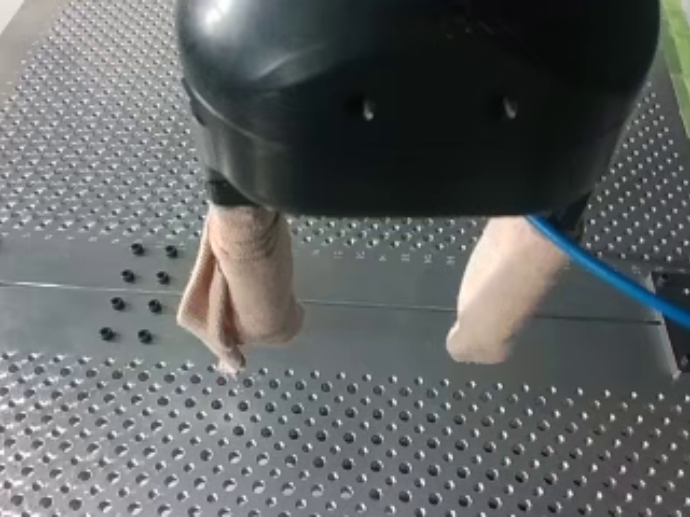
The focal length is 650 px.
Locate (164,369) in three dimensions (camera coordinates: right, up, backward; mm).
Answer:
(-137, -85, -497)

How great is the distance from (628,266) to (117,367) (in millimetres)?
432

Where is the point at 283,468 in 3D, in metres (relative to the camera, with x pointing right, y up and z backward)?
(-0.042, -0.144, -0.445)

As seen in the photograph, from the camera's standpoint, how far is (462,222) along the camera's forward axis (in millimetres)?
602

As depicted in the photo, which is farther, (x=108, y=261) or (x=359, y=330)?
(x=108, y=261)

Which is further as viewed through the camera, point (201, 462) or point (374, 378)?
point (374, 378)

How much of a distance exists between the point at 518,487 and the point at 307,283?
231 millimetres

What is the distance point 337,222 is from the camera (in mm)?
599

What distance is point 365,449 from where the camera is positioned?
45.5 centimetres

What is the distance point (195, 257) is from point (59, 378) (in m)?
0.148

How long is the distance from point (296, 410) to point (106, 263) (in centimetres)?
22.0

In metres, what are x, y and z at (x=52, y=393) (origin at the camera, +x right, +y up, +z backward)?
(-0.216, -0.100, -0.483)

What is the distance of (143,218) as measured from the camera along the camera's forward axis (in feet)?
1.979

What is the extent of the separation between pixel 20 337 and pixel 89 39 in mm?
436

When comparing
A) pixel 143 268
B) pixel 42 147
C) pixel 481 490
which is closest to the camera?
pixel 481 490

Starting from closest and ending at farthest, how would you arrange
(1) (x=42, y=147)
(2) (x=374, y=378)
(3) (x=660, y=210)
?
(2) (x=374, y=378), (3) (x=660, y=210), (1) (x=42, y=147)

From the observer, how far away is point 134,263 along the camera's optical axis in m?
0.566

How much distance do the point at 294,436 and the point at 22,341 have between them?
231 mm

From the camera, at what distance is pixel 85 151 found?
26.15 inches

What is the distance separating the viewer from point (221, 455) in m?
0.452

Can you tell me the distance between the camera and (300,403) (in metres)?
0.479

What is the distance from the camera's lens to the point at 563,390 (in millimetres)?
488

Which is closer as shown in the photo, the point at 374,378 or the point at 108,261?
the point at 374,378
